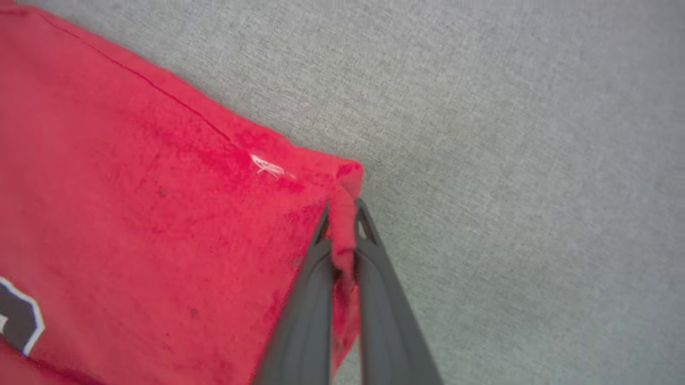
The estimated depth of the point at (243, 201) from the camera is 126 millimetres.
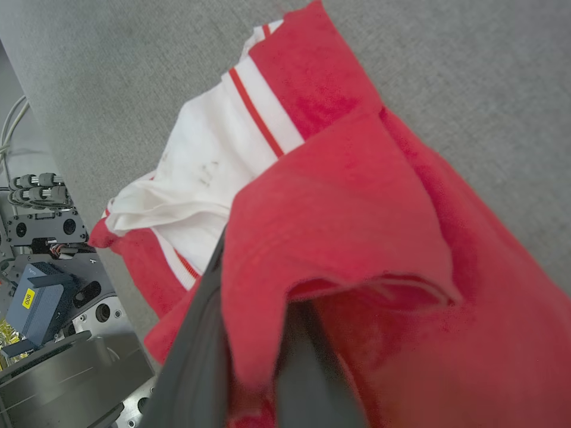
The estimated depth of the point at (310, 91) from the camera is 134 millimetres.
